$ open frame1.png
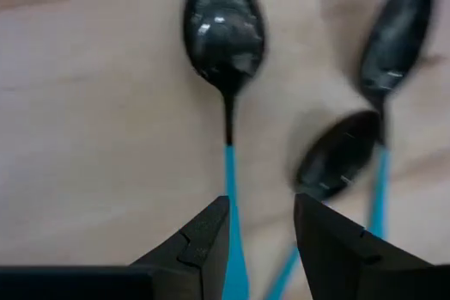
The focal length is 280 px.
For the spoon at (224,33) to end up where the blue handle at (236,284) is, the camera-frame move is 0 inches to the right, 6 inches down and 2 inches forward.
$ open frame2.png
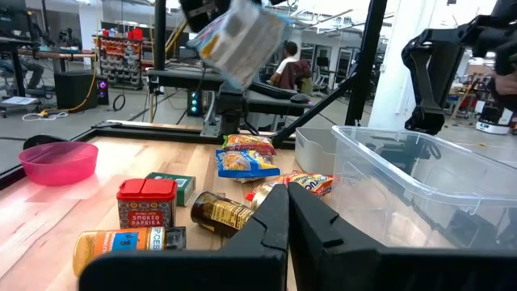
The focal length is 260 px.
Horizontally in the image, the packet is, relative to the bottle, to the right.
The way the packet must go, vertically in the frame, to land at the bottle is down.
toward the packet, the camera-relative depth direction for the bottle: farther
